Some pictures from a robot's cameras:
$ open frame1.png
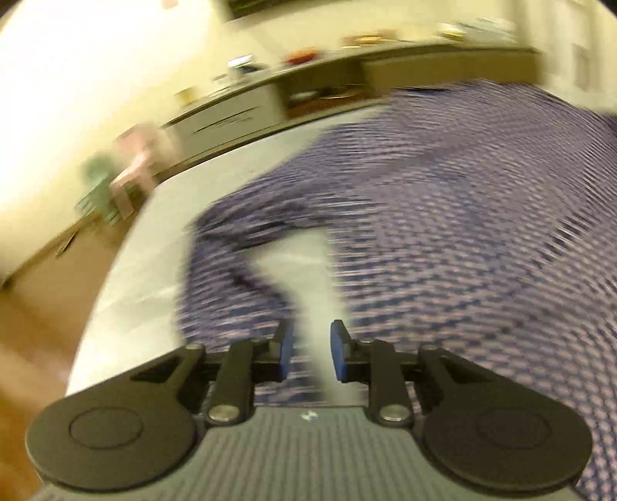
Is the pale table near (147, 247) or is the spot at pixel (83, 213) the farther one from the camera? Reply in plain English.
Farther: the spot at pixel (83, 213)
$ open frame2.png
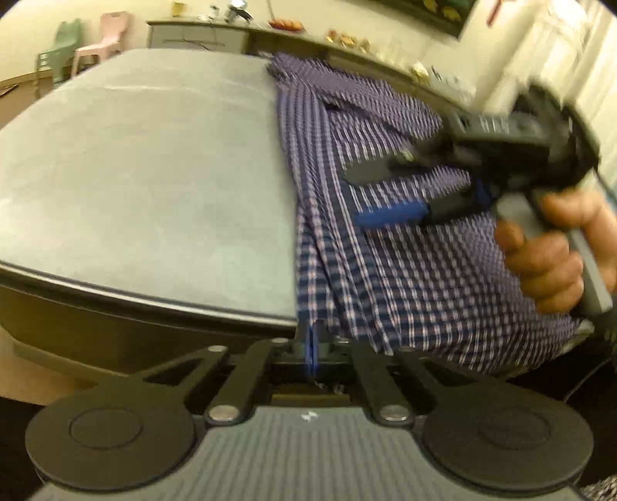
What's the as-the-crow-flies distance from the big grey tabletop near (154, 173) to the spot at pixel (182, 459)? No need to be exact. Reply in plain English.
The distance is about 24 cm.
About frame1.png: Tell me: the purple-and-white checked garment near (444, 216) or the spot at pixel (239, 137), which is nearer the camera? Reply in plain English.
The purple-and-white checked garment near (444, 216), by the look of it.
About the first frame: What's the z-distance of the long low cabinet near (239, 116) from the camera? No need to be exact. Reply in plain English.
Depth: 137 cm.
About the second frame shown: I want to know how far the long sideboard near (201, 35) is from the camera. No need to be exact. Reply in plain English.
I'd say 120 cm.
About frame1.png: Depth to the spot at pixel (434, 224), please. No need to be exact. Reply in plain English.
23 cm.
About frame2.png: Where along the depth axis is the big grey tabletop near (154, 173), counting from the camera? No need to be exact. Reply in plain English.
Depth: 22 cm.
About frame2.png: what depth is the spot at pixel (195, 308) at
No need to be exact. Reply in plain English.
It's roughly 16 cm from the lens.
